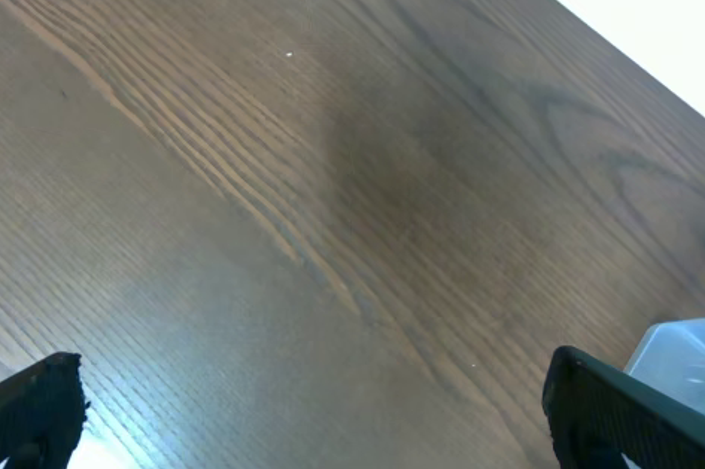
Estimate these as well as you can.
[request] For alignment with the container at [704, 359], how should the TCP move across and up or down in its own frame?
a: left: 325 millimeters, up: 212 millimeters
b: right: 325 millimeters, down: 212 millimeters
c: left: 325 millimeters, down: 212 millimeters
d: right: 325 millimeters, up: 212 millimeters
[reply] b
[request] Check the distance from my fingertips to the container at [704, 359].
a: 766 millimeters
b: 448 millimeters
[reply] b
